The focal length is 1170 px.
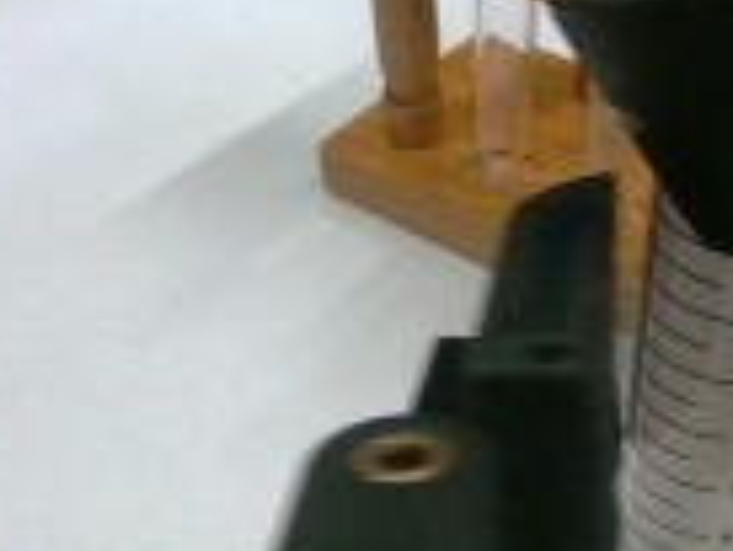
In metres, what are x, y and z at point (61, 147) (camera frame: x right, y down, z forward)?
(-0.077, -0.034, 0.329)

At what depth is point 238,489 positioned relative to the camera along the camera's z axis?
239 mm

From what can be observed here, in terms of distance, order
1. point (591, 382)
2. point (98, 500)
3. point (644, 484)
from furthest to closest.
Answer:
point (98, 500) → point (644, 484) → point (591, 382)

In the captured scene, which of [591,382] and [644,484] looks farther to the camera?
[644,484]

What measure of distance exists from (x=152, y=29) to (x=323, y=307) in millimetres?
138

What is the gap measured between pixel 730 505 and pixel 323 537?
45mm

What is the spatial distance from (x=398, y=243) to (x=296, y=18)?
0.366 feet

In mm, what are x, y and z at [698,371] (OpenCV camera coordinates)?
(25, 8, 87)

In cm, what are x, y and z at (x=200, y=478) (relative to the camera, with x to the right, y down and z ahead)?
(-3.1, 4.0, 24.2)

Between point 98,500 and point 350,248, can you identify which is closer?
point 98,500

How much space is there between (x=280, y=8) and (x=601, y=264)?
302 mm

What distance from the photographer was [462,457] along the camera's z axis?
0.07 meters

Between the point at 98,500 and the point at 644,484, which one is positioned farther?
the point at 98,500

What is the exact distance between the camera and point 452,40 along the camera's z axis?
0.35 m

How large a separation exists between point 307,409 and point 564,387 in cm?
18.2

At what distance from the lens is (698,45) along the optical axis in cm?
6.0

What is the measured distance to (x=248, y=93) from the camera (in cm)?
34.0

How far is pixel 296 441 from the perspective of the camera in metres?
0.25

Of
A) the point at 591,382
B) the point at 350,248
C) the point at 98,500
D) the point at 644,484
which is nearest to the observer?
the point at 591,382

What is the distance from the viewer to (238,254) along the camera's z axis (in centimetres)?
29.0

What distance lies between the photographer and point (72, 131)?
335mm

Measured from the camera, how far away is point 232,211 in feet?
0.99
